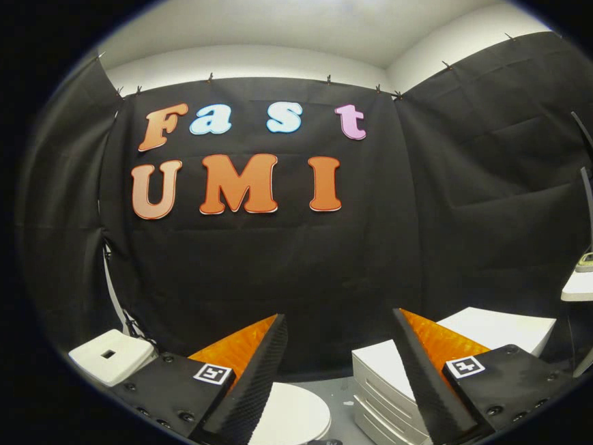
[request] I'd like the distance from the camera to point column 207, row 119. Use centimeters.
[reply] Approximately 114.5 centimeters.
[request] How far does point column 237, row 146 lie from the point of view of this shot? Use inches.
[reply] 45.2 inches or so.
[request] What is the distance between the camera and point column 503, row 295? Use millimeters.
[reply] I'd say 651 millimeters.
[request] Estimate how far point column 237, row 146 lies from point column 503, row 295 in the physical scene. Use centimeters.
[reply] About 164.2 centimeters, straight-line.
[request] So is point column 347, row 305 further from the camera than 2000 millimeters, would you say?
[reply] no
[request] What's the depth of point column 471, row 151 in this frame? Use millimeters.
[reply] The camera is 867 millimeters from point column 471, row 151.
